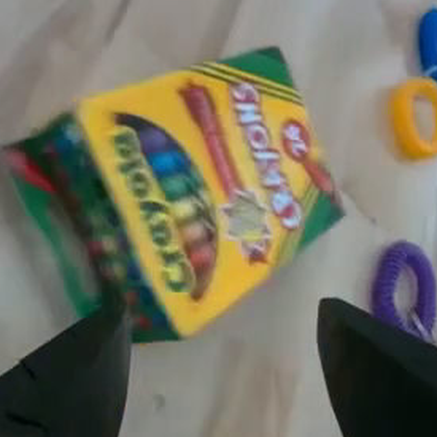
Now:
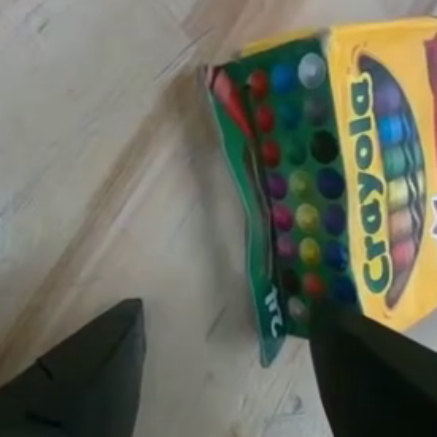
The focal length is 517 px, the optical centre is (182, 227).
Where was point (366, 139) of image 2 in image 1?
[140, 175]
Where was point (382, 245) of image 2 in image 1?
[177, 253]
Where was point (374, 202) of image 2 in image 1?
[160, 221]
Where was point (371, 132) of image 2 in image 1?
[143, 169]
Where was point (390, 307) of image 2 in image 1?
[196, 300]
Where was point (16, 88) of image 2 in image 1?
out of view
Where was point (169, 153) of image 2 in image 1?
out of view
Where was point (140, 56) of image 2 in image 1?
out of view
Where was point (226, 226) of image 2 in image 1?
[52, 267]
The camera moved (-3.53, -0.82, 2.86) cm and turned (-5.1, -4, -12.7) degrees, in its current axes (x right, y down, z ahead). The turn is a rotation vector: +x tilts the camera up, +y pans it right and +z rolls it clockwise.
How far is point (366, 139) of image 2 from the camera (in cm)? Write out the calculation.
In image 1: (140, 175)
Lens distortion: small
Without the rotation = (140, 175) rotated by (5.1, 4, 12.7) degrees = (193, 124)
Parallax in x = 193 - 366 = -173 px
Pixels from centre = 193 - 182 = 11 px
Depth = (focal length × move right - pixels from centre × move ahead) / parallax = (517 × (-3.53) - 11 × 2.86) / (-173) = (-1825.01 - 31.46) / (-173) = -1856.47 / (-173) = 10.7 cm
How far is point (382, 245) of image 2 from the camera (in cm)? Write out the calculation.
In image 1: (177, 253)
Lens distortion: small
Without the rotation = (177, 253) rotated by (5.1, 4, 12.7) degrees = (212, 210)
Parallax in x = 212 - 382 = -170 px
Pixels from centre = 212 - 182 = 30 px
Depth = (focal length × move right - pixels from centre × move ahead) / parallax = (517 × (-3.53) - 30 × 2.86) / (-170) = (-1825.01 - 85.8) / (-170) = -1910.81 / (-170) = 11.2 cm
